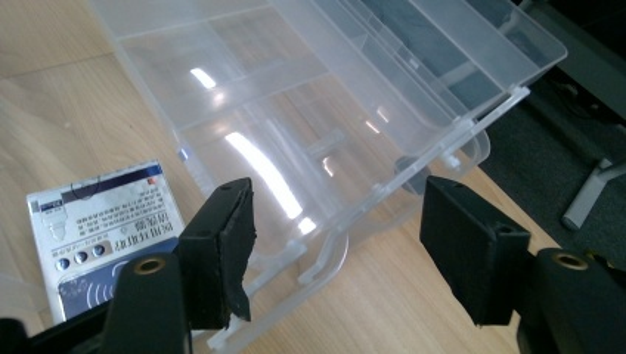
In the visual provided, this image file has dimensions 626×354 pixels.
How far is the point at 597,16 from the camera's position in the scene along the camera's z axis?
1.400 metres

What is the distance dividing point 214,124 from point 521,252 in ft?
0.841

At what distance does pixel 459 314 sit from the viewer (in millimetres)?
290

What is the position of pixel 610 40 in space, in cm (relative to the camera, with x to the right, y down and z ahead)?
(124.0, -56.7, 133.1)

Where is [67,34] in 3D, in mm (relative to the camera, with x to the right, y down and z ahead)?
(-255, -148, 331)

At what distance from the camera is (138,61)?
0.289 m

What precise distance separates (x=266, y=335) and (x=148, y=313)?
0.710 feet

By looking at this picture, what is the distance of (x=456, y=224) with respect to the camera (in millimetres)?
79

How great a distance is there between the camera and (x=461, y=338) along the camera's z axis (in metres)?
0.280

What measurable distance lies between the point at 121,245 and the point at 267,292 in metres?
0.112

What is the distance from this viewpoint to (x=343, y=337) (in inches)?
10.18

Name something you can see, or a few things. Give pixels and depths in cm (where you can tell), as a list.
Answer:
- packet (104, 221): 22.1 cm
- lid (369, 67)

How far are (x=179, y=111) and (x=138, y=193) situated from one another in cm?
8.2

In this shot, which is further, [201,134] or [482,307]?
[201,134]

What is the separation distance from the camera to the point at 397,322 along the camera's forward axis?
27.4 cm

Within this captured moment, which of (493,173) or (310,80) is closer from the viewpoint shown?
(310,80)

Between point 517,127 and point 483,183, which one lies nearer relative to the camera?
point 483,183

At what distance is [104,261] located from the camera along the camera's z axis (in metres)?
0.209
